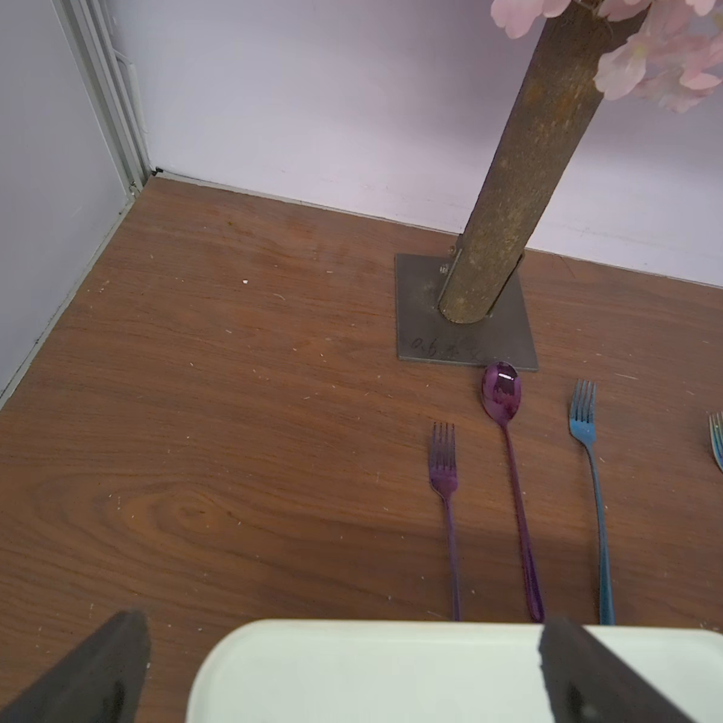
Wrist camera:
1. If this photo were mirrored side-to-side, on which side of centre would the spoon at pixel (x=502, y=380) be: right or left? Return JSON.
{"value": "left"}
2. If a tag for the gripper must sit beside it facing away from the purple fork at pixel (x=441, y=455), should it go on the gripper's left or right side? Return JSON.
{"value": "left"}
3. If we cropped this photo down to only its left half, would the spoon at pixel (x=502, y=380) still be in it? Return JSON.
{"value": "no"}
